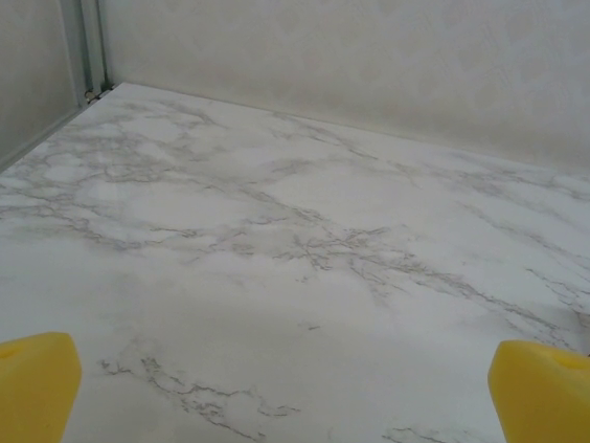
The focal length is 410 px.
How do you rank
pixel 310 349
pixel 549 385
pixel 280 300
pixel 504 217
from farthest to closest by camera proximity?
pixel 504 217
pixel 280 300
pixel 310 349
pixel 549 385

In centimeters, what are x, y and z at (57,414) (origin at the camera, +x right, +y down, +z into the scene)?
(-5.1, 4.2, 8.5)

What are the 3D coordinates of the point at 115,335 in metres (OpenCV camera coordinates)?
(-0.093, 0.059, 0.207)

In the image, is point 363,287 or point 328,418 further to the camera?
point 363,287

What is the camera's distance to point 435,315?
25.5 centimetres

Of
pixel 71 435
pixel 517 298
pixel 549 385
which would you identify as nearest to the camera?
pixel 549 385

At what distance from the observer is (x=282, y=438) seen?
0.181 m

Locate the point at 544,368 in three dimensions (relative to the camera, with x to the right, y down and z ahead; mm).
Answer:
(47, 28, 78)

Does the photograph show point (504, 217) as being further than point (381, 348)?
Yes

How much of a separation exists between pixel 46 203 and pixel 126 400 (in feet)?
0.538

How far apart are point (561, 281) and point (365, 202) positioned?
0.154 meters

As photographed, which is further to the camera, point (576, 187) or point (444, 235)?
point (576, 187)

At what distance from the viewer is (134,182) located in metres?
0.312

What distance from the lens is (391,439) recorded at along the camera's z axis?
0.620ft

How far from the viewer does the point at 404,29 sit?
1.386ft

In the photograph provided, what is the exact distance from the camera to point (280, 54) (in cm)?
45.5

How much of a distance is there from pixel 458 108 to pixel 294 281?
0.321 metres

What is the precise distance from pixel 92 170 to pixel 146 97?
14.6cm

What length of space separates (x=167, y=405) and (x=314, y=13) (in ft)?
1.284

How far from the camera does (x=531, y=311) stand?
27.2cm

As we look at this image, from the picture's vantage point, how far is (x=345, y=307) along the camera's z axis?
0.815 ft

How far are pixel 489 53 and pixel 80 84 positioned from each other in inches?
17.52

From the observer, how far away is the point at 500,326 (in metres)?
0.257
